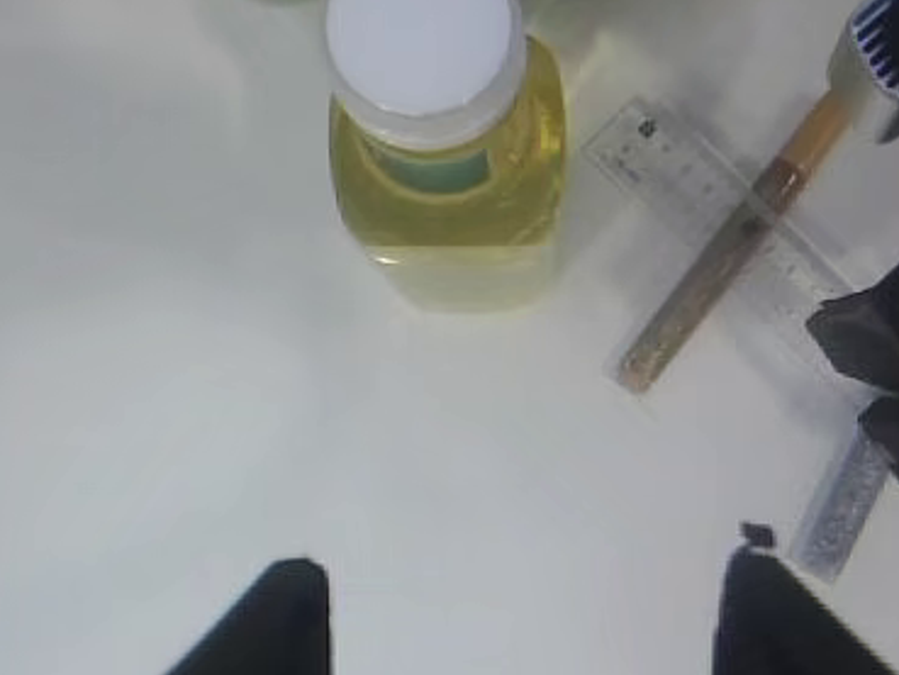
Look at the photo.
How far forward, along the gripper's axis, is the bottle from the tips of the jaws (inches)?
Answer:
About 5.1 inches.
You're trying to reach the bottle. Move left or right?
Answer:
Left.
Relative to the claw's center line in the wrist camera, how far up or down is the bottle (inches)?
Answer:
1.1 inches up.
